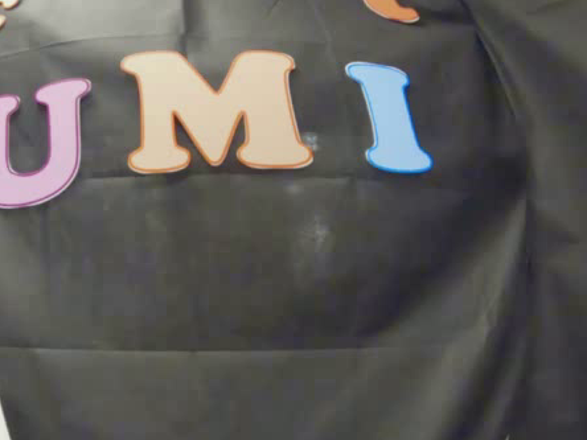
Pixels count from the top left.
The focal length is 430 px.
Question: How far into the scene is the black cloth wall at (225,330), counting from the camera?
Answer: Around 30.4 in.

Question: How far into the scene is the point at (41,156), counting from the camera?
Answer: Around 29.5 in.

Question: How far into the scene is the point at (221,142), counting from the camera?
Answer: Around 32.1 in.

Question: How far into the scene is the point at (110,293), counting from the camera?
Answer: Around 29.0 in.

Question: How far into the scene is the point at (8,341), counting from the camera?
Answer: Around 26.2 in.

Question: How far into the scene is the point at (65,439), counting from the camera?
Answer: Around 25.3 in.

